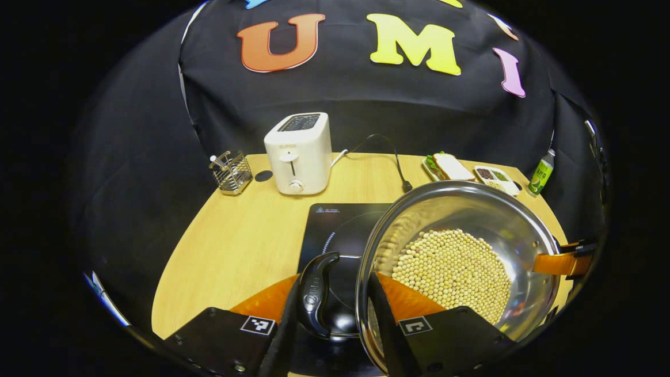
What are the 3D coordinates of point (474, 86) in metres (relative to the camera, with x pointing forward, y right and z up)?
(0.416, 0.494, 0.433)

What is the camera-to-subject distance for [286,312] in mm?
81

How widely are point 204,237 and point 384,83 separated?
2.222 ft

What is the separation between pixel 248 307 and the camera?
79 millimetres

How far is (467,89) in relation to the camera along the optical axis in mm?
433

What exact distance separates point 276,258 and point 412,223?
22.6cm

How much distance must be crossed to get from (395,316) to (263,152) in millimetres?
669

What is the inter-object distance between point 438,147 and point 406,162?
20.2cm

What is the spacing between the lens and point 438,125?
54.4cm

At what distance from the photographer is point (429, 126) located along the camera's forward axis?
55.3 centimetres

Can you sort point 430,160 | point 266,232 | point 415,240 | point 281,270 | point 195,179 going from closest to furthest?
point 415,240 → point 281,270 → point 266,232 → point 430,160 → point 195,179

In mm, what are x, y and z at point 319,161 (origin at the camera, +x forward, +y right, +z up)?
(374, -32, 63)

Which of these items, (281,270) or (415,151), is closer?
(281,270)

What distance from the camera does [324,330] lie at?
3.55 inches

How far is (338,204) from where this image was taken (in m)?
0.32

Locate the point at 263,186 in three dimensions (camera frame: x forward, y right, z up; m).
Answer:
(0.451, -0.186, 0.008)

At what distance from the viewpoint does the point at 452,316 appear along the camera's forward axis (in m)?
0.06

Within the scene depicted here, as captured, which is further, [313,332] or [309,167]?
[309,167]

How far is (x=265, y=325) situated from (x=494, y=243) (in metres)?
0.29

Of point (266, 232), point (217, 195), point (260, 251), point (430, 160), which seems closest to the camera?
point (260, 251)

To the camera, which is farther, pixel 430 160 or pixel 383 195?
pixel 430 160

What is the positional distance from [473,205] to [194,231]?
1.744 feet

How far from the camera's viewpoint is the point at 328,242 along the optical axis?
10.09 inches
